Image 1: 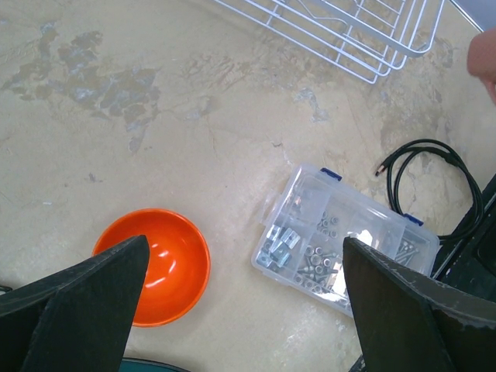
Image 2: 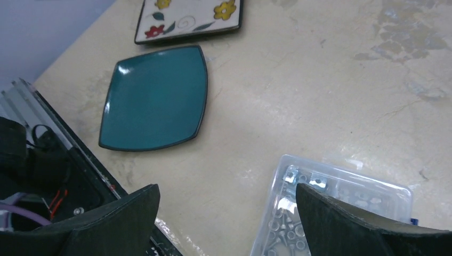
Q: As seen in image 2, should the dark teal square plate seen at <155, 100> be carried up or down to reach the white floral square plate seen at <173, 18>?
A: Up
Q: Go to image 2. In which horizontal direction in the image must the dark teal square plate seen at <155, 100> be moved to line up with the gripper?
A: Right
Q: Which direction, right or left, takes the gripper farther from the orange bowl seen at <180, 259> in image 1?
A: Right
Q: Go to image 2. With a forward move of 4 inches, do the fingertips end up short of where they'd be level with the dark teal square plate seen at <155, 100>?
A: Yes
